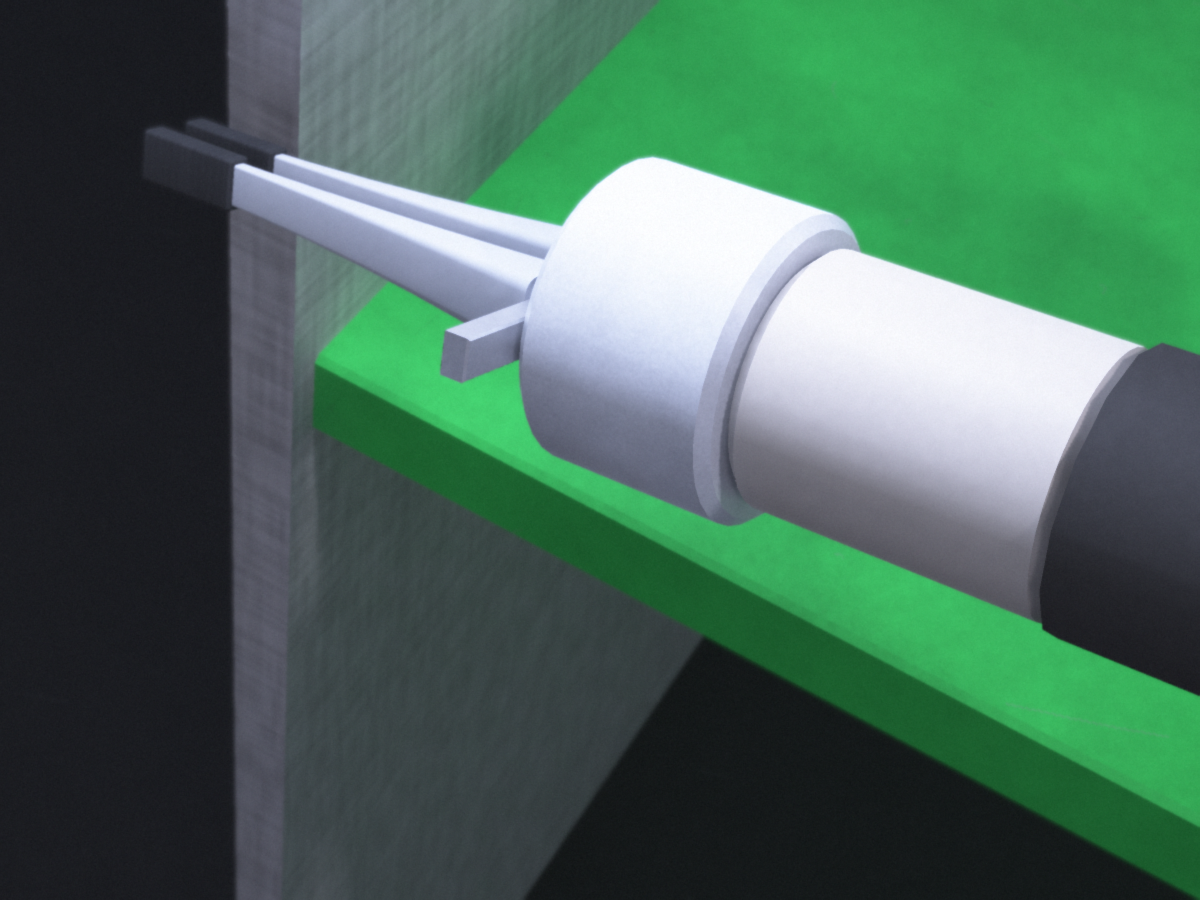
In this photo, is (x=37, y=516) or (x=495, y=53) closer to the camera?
(x=495, y=53)

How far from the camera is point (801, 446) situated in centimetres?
37.9

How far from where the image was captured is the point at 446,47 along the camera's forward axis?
55.2 cm

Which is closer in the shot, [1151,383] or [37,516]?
[1151,383]

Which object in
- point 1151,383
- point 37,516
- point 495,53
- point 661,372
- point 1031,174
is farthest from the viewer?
point 37,516

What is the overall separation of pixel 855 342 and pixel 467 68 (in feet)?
0.745

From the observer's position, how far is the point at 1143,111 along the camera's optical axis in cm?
68.2

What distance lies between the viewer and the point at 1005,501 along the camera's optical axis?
359 millimetres

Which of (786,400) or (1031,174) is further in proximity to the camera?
(1031,174)

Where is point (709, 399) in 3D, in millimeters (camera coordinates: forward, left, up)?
(382, -20, 9)

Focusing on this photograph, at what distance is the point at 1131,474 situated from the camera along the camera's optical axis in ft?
1.140

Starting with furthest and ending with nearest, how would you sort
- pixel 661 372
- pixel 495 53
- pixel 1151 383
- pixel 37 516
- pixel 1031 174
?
1. pixel 37 516
2. pixel 1031 174
3. pixel 495 53
4. pixel 661 372
5. pixel 1151 383

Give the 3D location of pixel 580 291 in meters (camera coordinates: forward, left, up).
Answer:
(0.394, 0.004, 0.029)

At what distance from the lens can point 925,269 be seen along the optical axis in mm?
621

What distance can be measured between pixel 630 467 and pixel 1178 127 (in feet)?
1.137

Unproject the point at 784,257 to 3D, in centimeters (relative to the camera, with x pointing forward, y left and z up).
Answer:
(38.6, -3.4, 3.5)

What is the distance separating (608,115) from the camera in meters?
0.648

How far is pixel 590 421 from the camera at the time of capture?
1.308 ft

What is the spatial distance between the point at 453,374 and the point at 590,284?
0.030 meters

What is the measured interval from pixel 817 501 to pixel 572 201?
25.6cm

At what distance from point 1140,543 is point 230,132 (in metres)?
0.233

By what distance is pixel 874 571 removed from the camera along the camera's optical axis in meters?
0.545

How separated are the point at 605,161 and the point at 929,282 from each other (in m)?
0.261
